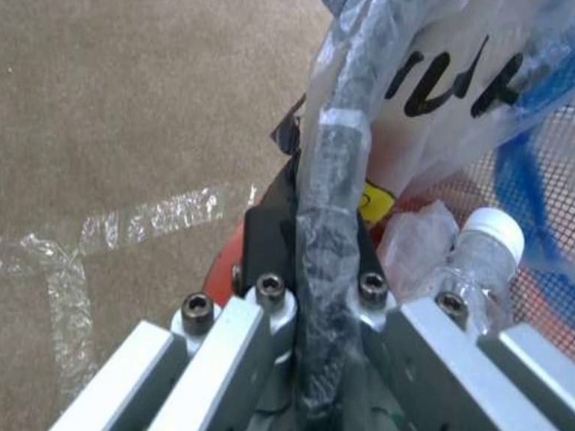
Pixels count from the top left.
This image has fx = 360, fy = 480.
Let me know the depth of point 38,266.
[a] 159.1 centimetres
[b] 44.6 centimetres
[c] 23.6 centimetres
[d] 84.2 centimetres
b
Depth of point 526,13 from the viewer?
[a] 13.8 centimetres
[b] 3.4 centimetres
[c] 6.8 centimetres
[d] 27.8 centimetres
a
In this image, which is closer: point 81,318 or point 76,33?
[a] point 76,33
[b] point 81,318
b
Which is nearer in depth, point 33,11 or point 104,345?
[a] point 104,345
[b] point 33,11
a
